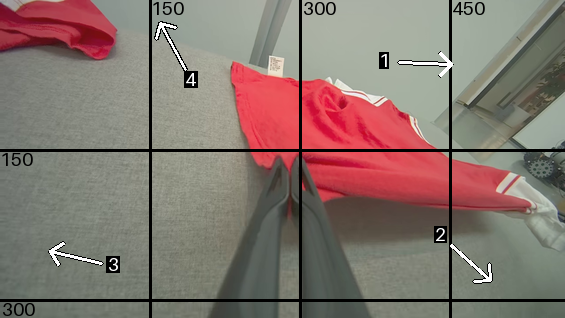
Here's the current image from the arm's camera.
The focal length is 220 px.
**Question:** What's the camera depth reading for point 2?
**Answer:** Depth: 238 mm.

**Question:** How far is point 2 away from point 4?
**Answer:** That's roughly 848 mm.

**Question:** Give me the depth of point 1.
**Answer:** Close to 913 mm.

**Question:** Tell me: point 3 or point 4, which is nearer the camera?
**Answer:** point 3

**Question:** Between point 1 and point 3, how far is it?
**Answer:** I get 1258 mm.

